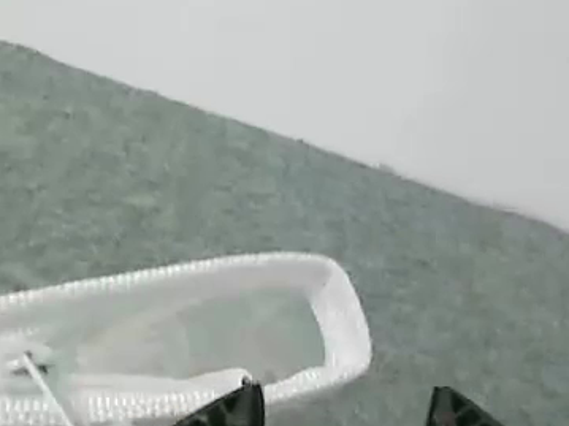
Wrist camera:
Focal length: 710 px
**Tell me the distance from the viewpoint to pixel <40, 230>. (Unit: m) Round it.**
I'd estimate 0.46 metres.

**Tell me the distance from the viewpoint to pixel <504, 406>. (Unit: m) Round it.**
I'd estimate 0.43 metres.

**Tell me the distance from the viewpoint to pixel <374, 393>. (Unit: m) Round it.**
I'd estimate 0.41 metres.

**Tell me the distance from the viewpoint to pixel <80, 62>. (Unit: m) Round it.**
I'd estimate 0.65 metres.

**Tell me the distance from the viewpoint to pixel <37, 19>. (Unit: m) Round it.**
I'd estimate 0.64 metres.

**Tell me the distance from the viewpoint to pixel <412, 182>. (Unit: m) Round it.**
I'd estimate 0.61 metres.

